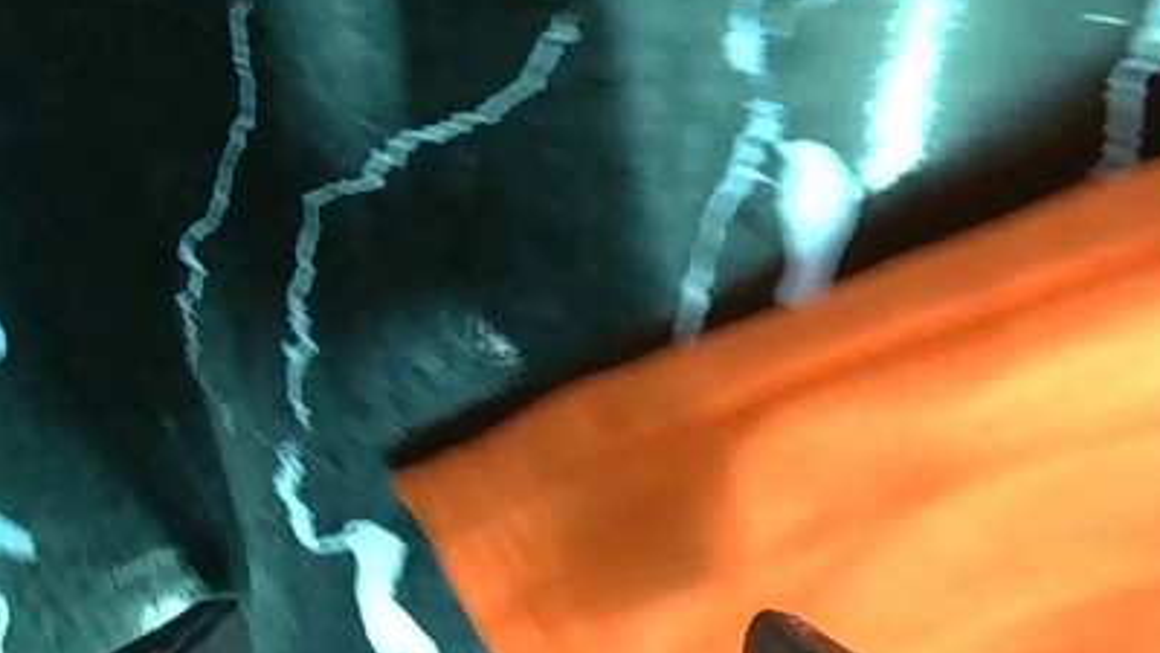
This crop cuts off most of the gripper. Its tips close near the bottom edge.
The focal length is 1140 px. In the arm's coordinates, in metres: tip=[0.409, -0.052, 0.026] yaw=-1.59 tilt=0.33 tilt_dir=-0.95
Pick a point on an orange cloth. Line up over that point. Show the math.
Orange cloth: at (1088, 465)
Where the gripper would land: (481, 595)
Offset right in the image ≈ 0.084 m
Offset up in the image ≈ 0.015 m
Image right, in the arm's axes = (cos(yaw), sin(yaw)) = (cos(-1.59), sin(-1.59)) = (-0.019, -1.000)
Image up, in the arm's axes = (-sin(yaw), cos(yaw)) = (1.000, -0.019)
Move = offset right · image right + offset up · image up = 0.084 · (-0.019, -1.000) + 0.015 · (1.000, -0.019) = (0.013, -0.084) m
Target = tip + move = (0.409, -0.052) + (0.013, -0.084) = (0.422, -0.136) m
Distance to move = √(0.013² + (-0.084)²) = 0.085 m
Lined up before the move (within 0.02 m)? 0.085 ≥ 0.02, so no
